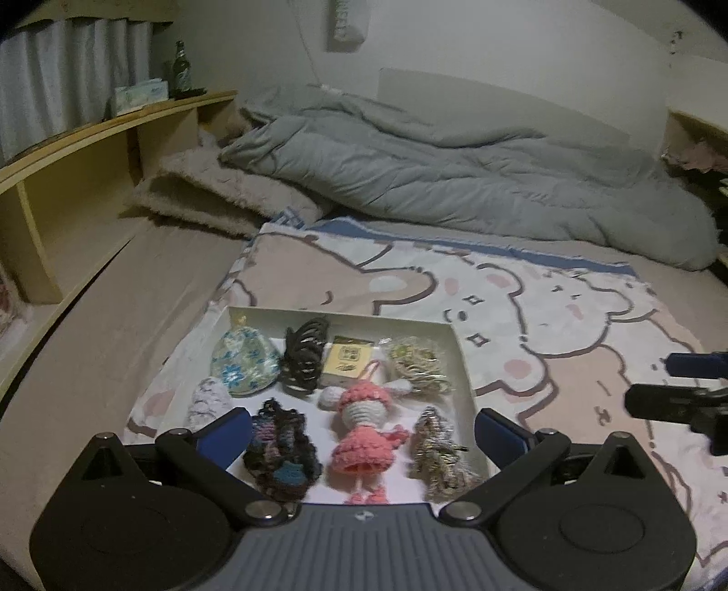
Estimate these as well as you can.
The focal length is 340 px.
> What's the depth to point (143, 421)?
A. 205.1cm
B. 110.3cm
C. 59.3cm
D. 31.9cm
D. 31.9cm
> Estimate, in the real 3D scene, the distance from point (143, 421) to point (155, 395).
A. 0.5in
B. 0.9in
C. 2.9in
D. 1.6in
D. 1.6in
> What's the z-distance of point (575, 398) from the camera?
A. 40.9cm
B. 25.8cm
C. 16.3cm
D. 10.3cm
A. 40.9cm
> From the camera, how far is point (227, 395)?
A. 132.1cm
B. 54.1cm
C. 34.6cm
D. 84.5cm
C. 34.6cm
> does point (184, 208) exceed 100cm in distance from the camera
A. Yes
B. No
B. No
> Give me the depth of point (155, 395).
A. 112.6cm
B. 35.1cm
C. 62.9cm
B. 35.1cm
